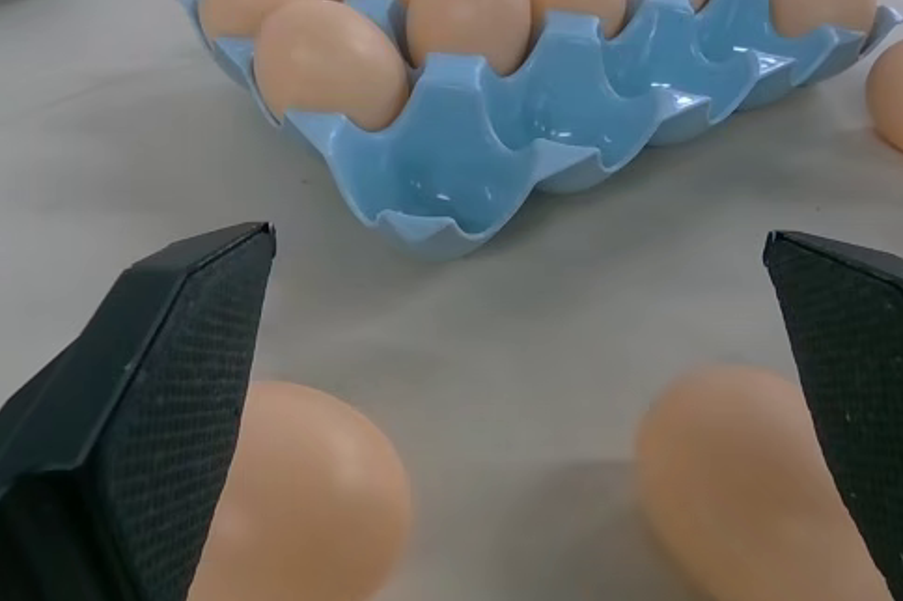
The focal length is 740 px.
Give me the direct distance from the egg carton at pixel (x=439, y=181) to the corner egg at pixel (x=472, y=6).
[1] 2.4 cm
[2] 5.4 cm
[3] 3.6 cm
[4] 8.2 cm
-> [2]
Can you estimate how wide the tan egg at pixel (x=323, y=56) actually is?
[1] 1.9 cm
[2] 4.0 cm
-> [2]
depth from camera for the corner egg at pixel (x=472, y=6)
[1] 40.2 cm
[2] 21.1 cm
-> [2]
